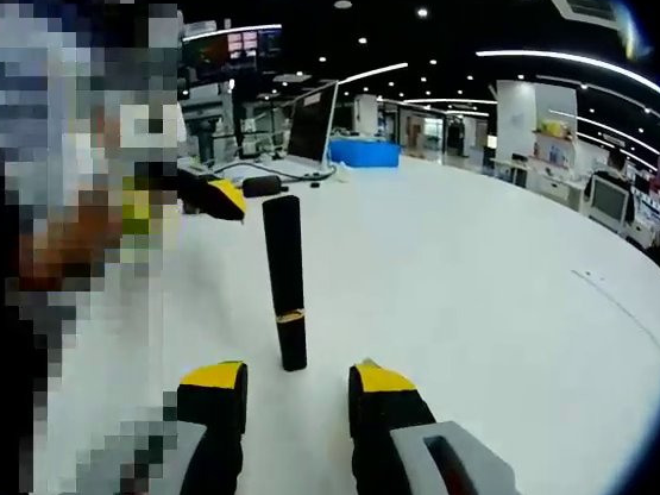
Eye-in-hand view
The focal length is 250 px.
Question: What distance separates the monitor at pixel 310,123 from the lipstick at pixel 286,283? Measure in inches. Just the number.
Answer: 28.1

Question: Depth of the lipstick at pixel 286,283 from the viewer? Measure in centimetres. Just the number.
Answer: 11.5

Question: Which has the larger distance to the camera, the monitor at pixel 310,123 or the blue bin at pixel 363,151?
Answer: blue bin

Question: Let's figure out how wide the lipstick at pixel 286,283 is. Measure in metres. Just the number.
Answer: 0.015

